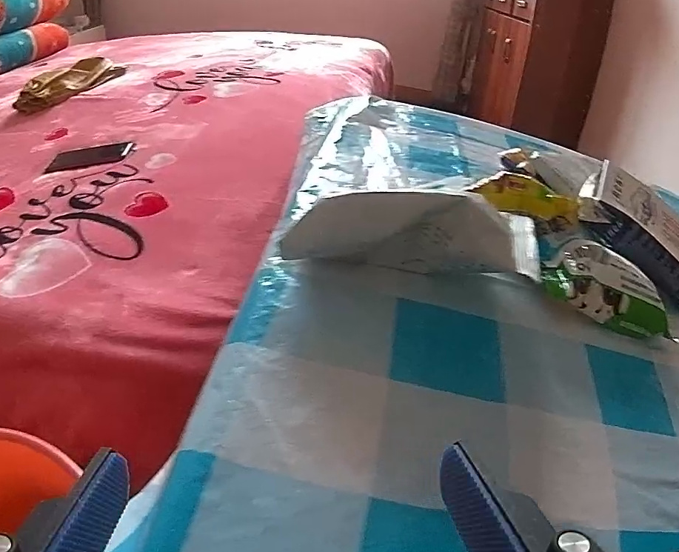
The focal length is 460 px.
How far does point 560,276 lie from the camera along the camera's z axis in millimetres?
240

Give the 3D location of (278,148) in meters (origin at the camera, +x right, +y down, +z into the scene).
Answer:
(-0.083, -0.182, 0.623)

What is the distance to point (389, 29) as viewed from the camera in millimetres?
2425

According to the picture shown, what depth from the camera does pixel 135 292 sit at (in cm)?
36.3

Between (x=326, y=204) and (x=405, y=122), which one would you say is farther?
(x=405, y=122)

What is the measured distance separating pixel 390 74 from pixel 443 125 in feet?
4.35

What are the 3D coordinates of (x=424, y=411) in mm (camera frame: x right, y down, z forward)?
(37, 56, 182)

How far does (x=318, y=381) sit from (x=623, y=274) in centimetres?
19.4

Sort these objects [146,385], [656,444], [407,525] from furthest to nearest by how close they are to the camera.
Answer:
[146,385] > [656,444] > [407,525]

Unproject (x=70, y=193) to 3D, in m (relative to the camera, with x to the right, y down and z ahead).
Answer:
(-0.349, -0.120, 0.518)

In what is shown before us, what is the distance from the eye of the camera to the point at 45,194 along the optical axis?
0.52m

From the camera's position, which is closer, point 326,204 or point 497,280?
point 326,204

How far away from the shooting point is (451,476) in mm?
107

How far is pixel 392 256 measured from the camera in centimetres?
24.2

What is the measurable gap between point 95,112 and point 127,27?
2.33 metres

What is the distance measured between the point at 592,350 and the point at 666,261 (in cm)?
11.4

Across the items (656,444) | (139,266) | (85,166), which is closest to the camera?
(656,444)

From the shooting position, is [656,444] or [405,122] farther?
[405,122]

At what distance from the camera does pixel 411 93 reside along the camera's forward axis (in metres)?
2.61

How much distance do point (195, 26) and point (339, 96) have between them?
7.333 ft

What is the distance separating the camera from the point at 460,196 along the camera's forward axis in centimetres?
20.0

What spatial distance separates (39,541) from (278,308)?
162 millimetres

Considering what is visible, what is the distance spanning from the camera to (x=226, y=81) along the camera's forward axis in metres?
0.91
